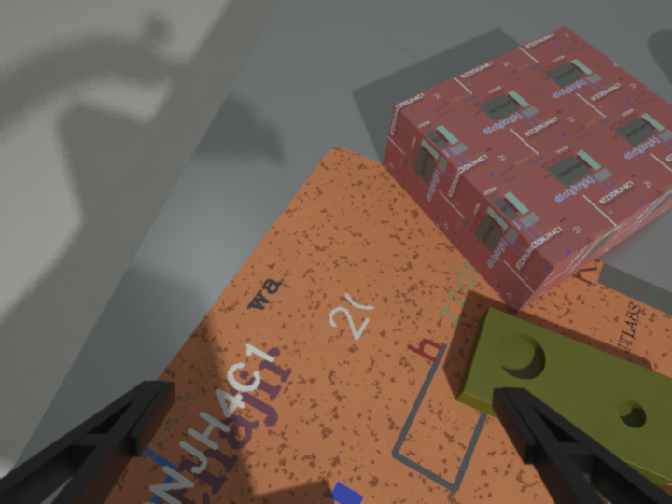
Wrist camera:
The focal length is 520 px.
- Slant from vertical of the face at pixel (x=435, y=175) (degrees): 0 deg
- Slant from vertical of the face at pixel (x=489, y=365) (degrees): 90 deg
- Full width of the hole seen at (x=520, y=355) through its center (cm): 3 cm
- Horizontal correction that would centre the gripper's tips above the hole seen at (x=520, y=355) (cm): 12 cm
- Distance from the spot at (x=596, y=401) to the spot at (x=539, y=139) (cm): 15 cm
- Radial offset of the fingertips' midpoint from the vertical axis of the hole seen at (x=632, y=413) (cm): 16 cm
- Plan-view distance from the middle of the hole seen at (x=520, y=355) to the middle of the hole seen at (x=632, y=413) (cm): 6 cm
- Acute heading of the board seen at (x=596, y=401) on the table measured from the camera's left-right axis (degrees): 23 deg
